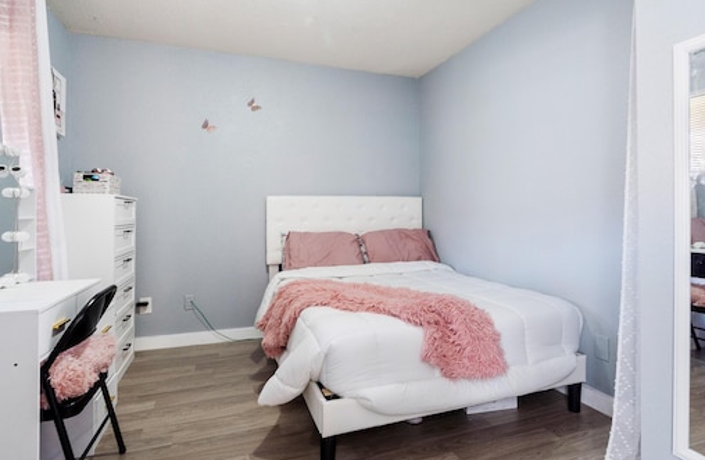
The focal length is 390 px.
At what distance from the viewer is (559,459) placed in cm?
171

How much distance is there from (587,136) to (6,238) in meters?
3.00

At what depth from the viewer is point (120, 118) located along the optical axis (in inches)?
126

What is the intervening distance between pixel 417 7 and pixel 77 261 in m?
2.69

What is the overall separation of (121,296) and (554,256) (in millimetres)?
2831

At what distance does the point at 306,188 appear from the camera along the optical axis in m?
3.67

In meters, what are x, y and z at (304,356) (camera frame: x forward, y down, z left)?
(1.74, 0.55, 0.20)

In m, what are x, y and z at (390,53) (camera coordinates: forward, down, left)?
(3.34, -1.55, -0.34)

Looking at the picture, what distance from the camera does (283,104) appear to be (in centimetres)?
356

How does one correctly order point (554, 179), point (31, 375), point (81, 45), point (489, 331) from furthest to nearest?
point (81, 45), point (554, 179), point (489, 331), point (31, 375)

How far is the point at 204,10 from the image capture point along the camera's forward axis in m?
2.66

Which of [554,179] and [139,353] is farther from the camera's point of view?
[139,353]

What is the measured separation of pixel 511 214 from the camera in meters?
2.75

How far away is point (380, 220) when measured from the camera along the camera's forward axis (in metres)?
3.85

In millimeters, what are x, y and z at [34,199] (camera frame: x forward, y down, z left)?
(2018, -155, 1559)

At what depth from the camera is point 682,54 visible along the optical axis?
47.7 inches

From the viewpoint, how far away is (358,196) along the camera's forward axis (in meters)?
3.79

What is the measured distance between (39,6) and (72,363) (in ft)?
6.24

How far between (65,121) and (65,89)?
24cm

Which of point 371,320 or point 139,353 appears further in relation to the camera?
point 139,353

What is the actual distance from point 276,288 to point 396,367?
135cm

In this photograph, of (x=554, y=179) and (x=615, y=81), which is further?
(x=554, y=179)

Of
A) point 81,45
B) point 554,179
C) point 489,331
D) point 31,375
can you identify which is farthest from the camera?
point 81,45
